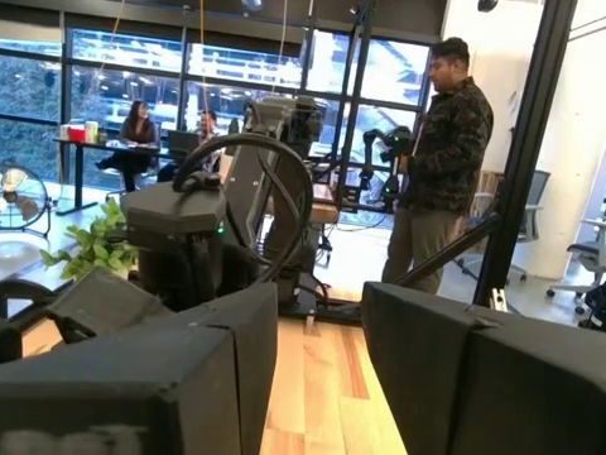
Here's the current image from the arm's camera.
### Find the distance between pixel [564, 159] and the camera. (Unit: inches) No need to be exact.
About 144 in

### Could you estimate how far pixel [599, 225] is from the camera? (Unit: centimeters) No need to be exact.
About 347 cm

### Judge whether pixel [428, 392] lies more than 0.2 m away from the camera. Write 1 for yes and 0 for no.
0

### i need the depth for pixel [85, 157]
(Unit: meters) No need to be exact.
About 3.99 m

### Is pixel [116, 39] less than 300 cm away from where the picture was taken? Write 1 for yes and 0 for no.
0

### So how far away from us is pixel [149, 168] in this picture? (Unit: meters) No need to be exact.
About 3.93 m

